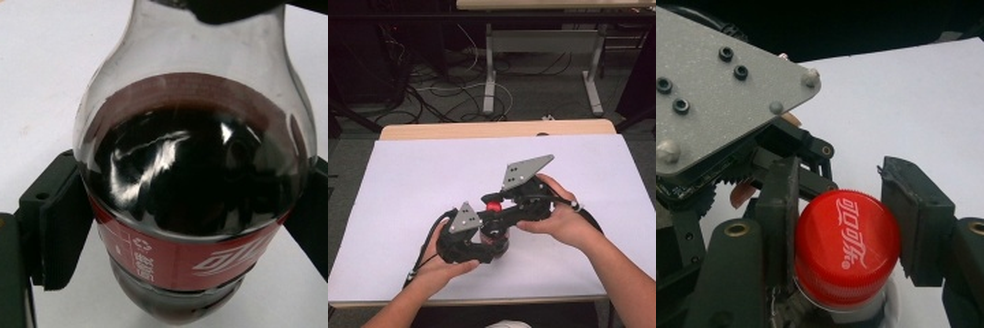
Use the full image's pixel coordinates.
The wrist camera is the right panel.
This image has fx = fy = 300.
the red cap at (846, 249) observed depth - 9.4 cm
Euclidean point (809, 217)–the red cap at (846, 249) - 1.6 cm
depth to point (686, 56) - 8.5 cm
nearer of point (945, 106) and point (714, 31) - Point (714, 31)
